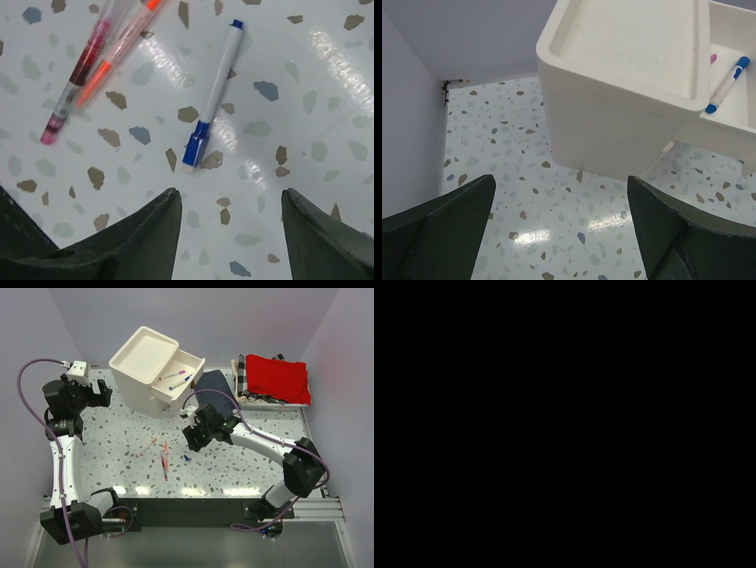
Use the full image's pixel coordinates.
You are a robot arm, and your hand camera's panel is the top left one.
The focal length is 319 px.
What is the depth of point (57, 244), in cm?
28.8
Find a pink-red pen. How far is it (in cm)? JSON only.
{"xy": [82, 68], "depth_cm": 23.3}
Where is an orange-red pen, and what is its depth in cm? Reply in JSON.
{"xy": [141, 19], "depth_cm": 21.9}
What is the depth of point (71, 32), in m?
0.236
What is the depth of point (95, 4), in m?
0.228
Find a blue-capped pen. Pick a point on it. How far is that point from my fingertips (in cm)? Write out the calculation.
Where the fingertips would meet: at (230, 194), depth ~ 14.9 cm
Blue-capped pen: at (216, 98), depth ~ 22.6 cm
Ahead = object depth - fingertip depth = 22.6 - 14.9 = 7.7 cm
Right of the fingertips ~ -1.1 cm
Down from the fingertips ~ -5.9 cm
Distance = sqrt(ahead**2 + right**2 + down**2) = sqrt(7.7**2 + (-1.1)**2 + (-5.9)**2) = 9.8 cm
